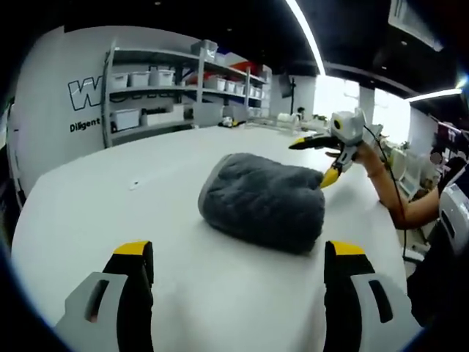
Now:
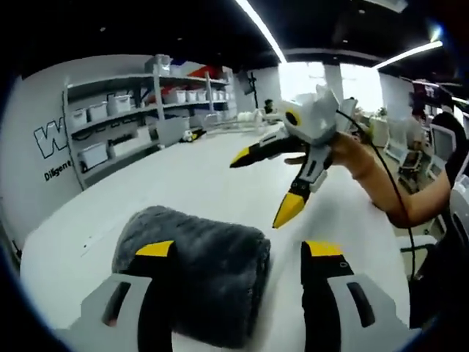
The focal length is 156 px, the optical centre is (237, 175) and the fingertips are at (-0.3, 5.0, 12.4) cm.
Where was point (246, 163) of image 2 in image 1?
[300, 148]
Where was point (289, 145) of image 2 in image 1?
[330, 143]
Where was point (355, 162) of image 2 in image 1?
[371, 164]
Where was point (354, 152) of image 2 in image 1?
[371, 156]
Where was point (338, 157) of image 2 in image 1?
[359, 157]
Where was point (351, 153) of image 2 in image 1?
[369, 157]
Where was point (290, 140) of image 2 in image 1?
[332, 139]
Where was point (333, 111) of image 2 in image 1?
[361, 125]
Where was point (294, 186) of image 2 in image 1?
[333, 165]
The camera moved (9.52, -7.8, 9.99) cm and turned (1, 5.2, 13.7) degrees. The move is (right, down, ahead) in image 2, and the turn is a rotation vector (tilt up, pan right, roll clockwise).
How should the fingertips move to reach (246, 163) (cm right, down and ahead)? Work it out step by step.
Same point in image 1: (300, 148)
Lens distortion: too large to triangulate
Depth ≈ 28.4 cm
Right of the camera = (x - centre x) · depth / focal length = (246 - 237) · 28.4 / 156 = 1.6 cm
Down from the camera = (y - centre y) · depth / focal length = (163 - 175) · 28.4 / 156 = -2.2 cm
Offset = (right, down, depth) - fingertips = (1.6, -2.2, 28.4) - (-0.3, 5.0, 12.4) = (1.9, -7.2, 16.0) cm
If I closed now, would that point be between the fingertips? no
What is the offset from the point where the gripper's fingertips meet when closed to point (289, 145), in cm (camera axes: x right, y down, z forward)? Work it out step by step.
Same point in image 1: (330, 143)
Lens distortion: too large to triangulate
Depth ≈ 26.0 cm
Right of the camera ≈ 9.0 cm
Down from the camera ≈ -5.3 cm
Offset = (right, down, depth) - fingertips = (9.0, -5.3, 26.0) - (-0.3, 5.0, 12.4) = (9.3, -10.3, 13.6) cm
If I closed now, would that point be between the fingertips? no
